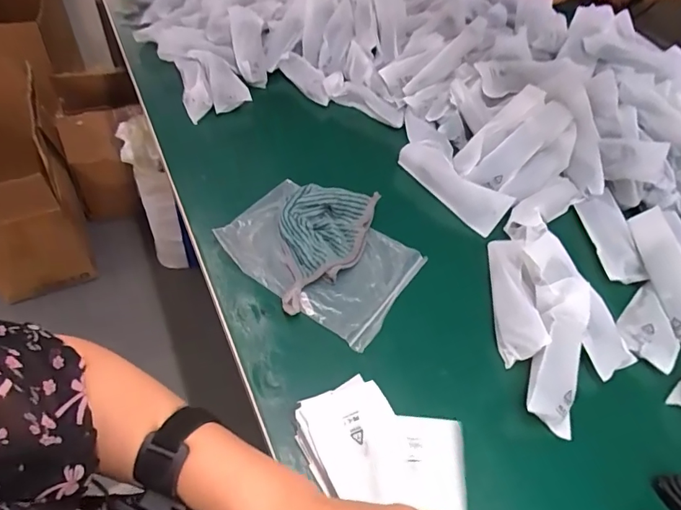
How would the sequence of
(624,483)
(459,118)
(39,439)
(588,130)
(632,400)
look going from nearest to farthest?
(39,439)
(624,483)
(632,400)
(588,130)
(459,118)

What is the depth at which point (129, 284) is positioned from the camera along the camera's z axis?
1.537 meters

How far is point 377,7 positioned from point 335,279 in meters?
0.533

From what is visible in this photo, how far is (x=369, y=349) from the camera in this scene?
0.468m

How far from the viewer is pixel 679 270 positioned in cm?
50.9

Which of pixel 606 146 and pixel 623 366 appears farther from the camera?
pixel 606 146

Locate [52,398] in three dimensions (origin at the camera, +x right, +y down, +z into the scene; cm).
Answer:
(-17.7, 8.9, 28.5)

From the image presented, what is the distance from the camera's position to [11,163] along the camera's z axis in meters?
1.382

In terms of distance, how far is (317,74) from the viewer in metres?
0.733

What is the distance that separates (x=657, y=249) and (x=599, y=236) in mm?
61

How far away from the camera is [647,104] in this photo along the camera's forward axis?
2.125 ft

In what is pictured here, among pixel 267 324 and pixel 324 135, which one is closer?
pixel 267 324

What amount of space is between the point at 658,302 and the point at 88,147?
133.8cm

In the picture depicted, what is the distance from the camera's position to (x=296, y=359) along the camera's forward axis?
45.3 cm

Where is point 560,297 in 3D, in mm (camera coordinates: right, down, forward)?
(223, 43, 486)

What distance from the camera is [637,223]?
0.550 meters

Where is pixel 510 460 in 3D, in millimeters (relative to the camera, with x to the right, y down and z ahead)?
(152, 185, 427)

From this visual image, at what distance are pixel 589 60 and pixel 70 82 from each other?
133.1cm

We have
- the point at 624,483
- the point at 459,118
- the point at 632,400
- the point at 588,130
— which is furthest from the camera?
the point at 459,118

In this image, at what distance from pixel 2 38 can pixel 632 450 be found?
63.37 inches

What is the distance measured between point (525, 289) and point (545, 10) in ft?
1.884

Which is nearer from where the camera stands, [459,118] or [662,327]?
[662,327]

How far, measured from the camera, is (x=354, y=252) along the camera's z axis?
1.754ft
